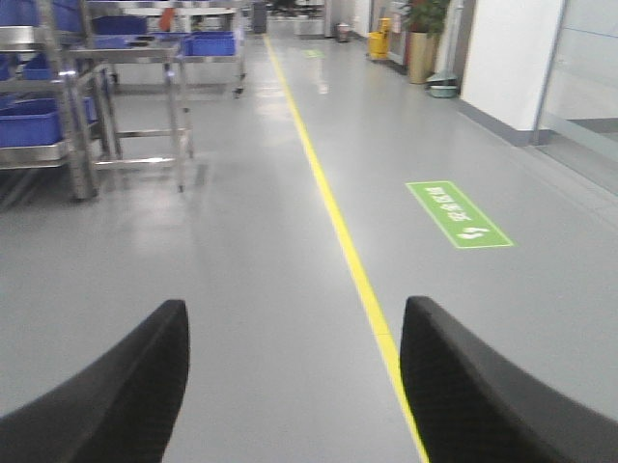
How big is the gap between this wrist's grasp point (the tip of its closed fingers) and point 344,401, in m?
1.323

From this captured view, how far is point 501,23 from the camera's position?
11.859ft

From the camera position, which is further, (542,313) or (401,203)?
(401,203)

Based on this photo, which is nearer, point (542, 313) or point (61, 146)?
point (542, 313)

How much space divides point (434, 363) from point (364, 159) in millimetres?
3120

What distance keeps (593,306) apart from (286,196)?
1509mm

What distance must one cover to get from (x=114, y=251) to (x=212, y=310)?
71.6 centimetres

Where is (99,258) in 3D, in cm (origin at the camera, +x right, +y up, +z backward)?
(-86.7, -20.7, -211.2)

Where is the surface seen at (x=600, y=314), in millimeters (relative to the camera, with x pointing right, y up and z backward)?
(1064, -365, -1685)

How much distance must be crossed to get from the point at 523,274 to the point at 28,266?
2.052 metres

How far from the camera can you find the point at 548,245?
2123mm

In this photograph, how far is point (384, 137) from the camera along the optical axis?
11.984 feet

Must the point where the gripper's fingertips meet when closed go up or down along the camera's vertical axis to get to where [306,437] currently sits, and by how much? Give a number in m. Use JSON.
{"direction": "down", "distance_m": 0.555}

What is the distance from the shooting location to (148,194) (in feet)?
8.973

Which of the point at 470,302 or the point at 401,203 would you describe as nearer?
the point at 470,302

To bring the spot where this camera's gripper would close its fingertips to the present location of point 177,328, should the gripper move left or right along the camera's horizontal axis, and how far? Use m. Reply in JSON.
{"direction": "left", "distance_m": 0.028}

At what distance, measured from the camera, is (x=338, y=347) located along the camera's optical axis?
1.531 meters

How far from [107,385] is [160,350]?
17mm

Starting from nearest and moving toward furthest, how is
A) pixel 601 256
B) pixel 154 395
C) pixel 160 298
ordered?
pixel 154 395, pixel 160 298, pixel 601 256

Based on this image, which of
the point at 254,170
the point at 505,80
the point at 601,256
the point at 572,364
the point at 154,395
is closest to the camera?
the point at 154,395

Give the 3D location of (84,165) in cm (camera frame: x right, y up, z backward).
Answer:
(-116.2, 25.1, -262.6)

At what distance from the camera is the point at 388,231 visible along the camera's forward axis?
2.229 m

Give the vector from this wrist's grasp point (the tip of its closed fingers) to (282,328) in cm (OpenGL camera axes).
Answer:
(-5.0, -36.8, -149.7)

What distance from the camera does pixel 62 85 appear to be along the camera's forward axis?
2.388m

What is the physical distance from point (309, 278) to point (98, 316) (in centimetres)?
79.5

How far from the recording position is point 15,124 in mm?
2354

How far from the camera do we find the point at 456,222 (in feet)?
7.680
